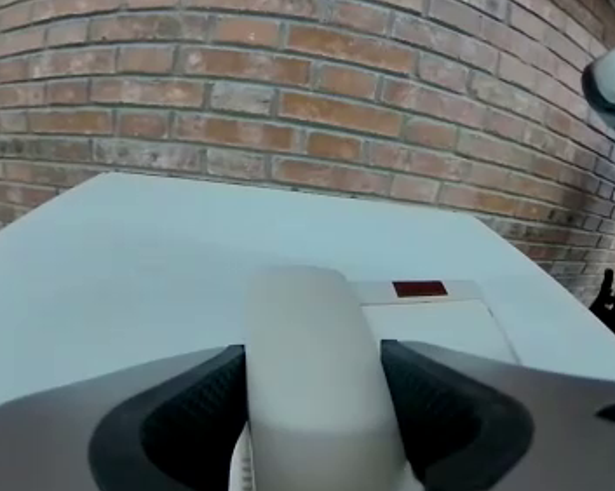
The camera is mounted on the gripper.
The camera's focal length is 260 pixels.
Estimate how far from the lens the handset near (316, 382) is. Around 8.3 centimetres.
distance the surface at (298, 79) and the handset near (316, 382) About 45.4 centimetres apart.
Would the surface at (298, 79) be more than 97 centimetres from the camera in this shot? No.
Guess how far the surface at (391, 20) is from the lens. 34.8 centimetres from the camera.
